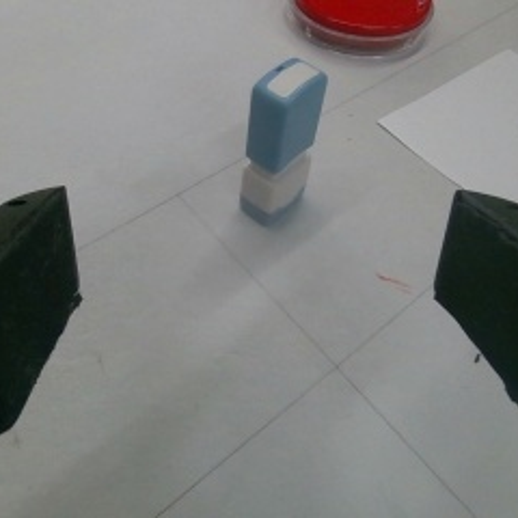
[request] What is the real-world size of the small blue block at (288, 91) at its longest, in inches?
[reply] Probably 1.4 inches.
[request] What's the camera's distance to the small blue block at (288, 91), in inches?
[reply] 5.4 inches from the camera.
